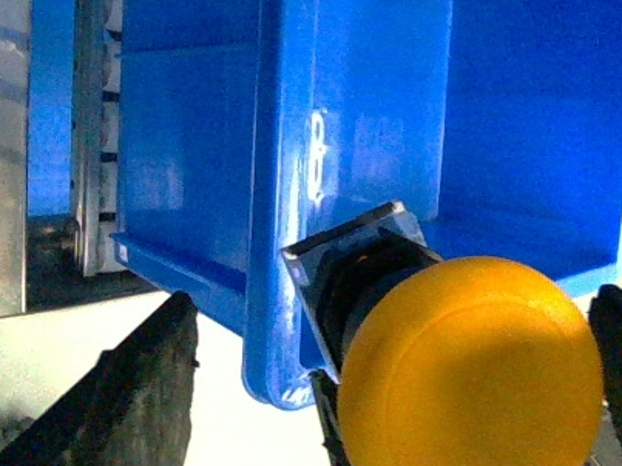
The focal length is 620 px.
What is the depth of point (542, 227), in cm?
49.6
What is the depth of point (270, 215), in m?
0.22
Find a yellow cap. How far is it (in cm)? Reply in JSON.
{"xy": [473, 394], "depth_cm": 8.4}
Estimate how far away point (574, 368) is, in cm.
8.6
